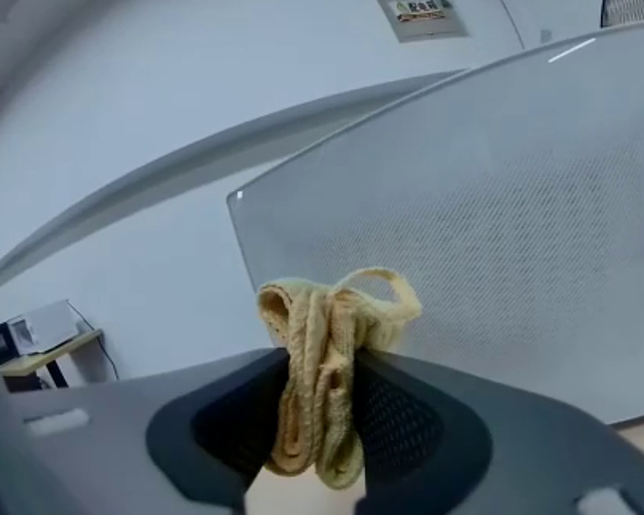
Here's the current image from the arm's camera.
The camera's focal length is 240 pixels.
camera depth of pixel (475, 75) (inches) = 3.5
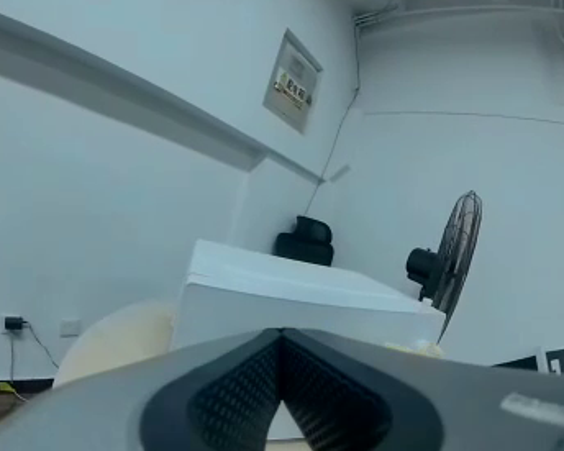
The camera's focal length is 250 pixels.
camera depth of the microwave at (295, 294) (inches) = 13.1
